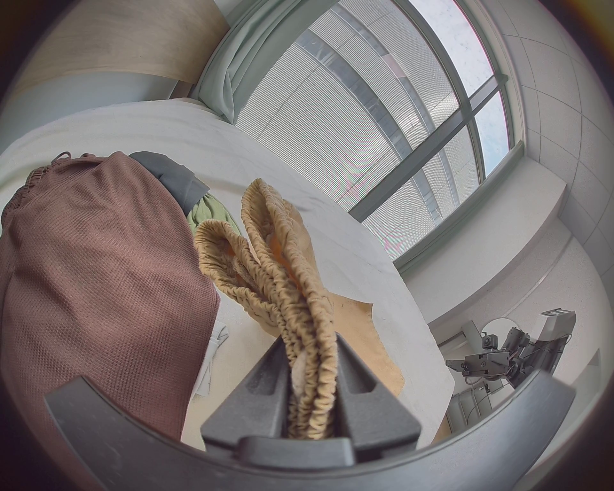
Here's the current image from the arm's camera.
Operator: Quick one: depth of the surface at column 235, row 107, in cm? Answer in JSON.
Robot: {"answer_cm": 73}
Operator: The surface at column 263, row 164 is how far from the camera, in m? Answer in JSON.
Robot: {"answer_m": 0.67}
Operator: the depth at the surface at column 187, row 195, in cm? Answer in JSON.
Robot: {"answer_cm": 20}
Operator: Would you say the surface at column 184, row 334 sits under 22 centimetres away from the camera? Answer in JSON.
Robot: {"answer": true}
